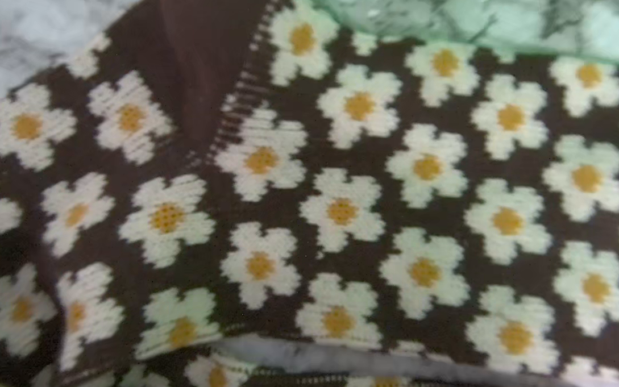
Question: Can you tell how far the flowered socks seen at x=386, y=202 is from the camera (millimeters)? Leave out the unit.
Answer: 94

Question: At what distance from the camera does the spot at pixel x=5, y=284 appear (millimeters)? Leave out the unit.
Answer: 87

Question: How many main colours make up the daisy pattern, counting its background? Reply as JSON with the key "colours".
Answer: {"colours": 3}

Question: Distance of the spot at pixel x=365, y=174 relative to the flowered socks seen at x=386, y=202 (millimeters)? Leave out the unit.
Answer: 8

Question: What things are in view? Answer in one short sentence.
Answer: Knitted socks are lying on a marbled surface.

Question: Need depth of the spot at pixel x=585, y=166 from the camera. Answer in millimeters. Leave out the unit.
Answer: 97

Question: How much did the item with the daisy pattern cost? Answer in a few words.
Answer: Can't tell from the photo.

